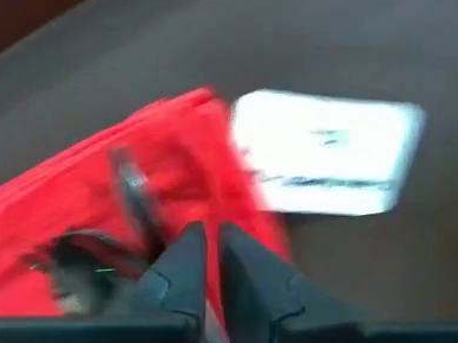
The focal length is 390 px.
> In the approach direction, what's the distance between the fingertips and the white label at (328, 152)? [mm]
20 mm
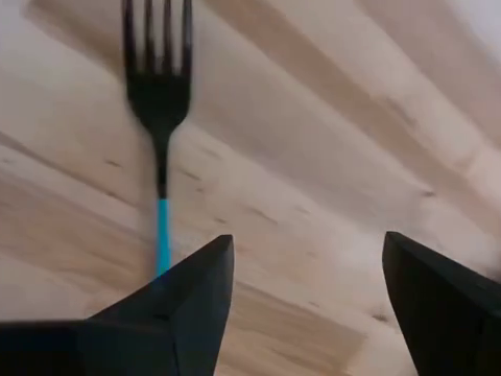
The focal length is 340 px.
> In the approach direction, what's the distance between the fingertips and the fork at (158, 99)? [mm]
52 mm
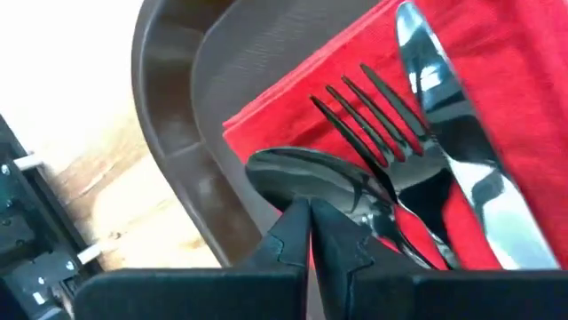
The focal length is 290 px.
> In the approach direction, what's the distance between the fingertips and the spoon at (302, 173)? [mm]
11 mm
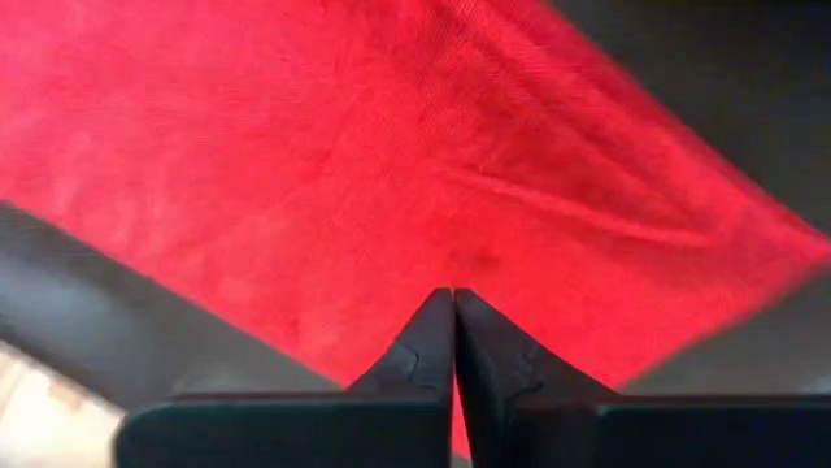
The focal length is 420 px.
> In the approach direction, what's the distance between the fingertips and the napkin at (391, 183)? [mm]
25 mm
